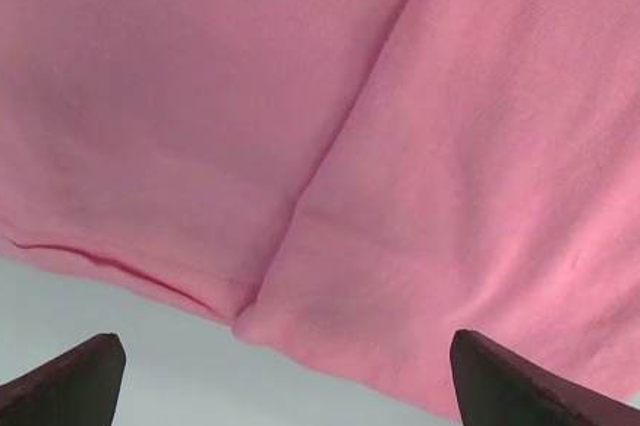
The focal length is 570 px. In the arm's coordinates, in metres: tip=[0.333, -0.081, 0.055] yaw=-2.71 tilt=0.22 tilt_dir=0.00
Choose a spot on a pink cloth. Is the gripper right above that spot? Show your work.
Pink cloth: at (258, 97)
Where the gripper would land: (309, 245)
Error right in the picture ≈ -0.014 m
Error up in the picture ≈ 0.047 m
Picture right, in the arm's axes = (cos(yaw), sin(yaw)) = (cos(-2.71), sin(-2.71)) = (-0.908, -0.418)
Picture up, in the arm's axes = (-sin(yaw), cos(yaw)) = (0.418, -0.908)
Move = error right × picture right + error up × picture up = -0.014 × (-0.908, -0.418) + 0.047 × (0.418, -0.908) = (0.032, -0.037) m
Target = tip + move = (0.333, -0.081) + (0.032, -0.037) = (0.365, -0.118) m
Length of the move = √(0.032² + (-0.037)²) = 0.049 m
Lined up (within 0.02 m)? 0.049 ≥ 0.02, so no
